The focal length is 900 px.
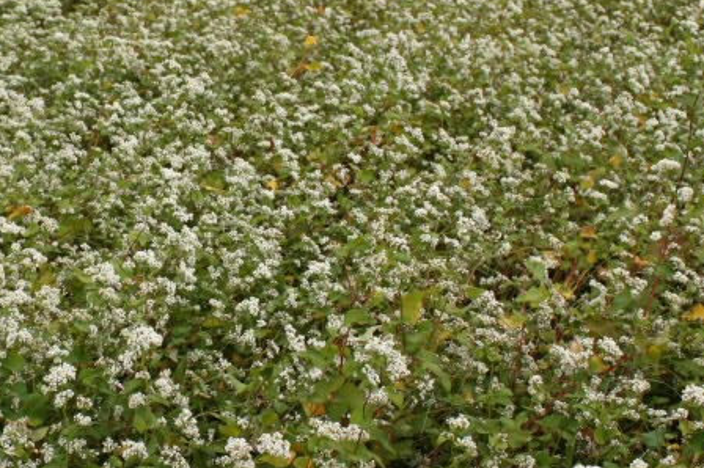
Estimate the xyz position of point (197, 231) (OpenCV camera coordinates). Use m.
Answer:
(-0.84, -0.01, 4.83)

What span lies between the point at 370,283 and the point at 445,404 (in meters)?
0.86

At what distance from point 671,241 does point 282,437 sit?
3.17 m

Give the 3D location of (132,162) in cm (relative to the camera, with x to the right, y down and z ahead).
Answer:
(-141, -46, 567)

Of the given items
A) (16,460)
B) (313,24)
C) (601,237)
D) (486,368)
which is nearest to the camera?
(16,460)

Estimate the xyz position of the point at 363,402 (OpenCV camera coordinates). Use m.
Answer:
(0.03, 0.68, 3.79)

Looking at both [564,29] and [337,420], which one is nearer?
[337,420]

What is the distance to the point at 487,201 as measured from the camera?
5999 mm

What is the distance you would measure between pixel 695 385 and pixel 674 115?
3.74m

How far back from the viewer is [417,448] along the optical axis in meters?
4.20

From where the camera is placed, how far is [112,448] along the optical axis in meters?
3.49

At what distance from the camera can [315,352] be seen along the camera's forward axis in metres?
4.01

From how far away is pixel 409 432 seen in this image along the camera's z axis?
13.2 feet

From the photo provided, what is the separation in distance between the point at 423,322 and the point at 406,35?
4.83 metres

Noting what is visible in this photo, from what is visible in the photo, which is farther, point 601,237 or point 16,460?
point 601,237

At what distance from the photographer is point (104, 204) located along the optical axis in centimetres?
513

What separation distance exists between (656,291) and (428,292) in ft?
4.16

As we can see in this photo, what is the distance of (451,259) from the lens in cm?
516

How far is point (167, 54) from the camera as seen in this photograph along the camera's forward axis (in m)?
7.95

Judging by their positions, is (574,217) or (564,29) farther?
(564,29)

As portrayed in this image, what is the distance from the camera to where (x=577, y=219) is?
6313 mm

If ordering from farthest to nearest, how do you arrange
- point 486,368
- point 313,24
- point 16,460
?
point 313,24 → point 486,368 → point 16,460

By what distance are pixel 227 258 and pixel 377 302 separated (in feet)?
2.60
